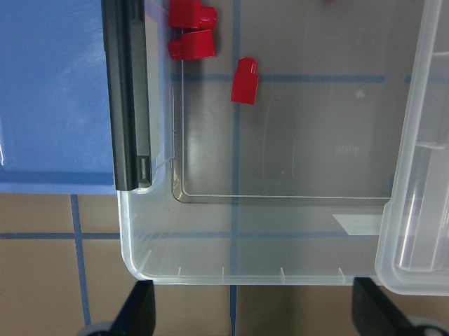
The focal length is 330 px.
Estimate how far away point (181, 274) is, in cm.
33.3
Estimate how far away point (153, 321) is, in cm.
14.4
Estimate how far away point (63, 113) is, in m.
0.45
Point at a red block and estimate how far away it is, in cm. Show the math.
Position in the image: (245, 83)
Opposite edges: (242, 102), (249, 57)
Size in the image = √((249 − 242)² + (102 − 57)²) = 46 px
True size ≈ 5.8 cm
Distance from the camera = focal length × true size / size in the image = 330 × 5.8 / 46 = 41.6 cm
